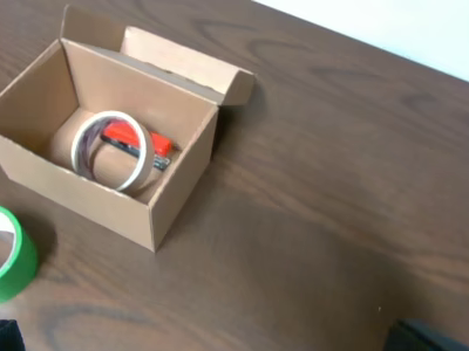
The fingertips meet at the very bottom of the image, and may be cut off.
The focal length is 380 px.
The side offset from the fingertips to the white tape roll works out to 113 millimetres to the left.
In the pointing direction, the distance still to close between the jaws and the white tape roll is 344 millimetres.
